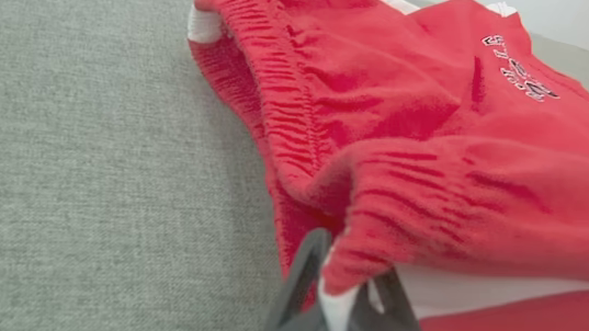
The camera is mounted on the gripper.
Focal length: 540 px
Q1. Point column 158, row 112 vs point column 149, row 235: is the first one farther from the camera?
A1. yes

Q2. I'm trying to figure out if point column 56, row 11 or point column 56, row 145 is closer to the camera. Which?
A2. point column 56, row 145

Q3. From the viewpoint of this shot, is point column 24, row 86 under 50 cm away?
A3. yes

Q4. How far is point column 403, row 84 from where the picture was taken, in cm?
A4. 20.4 cm

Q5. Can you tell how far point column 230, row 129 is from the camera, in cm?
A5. 20.7 cm

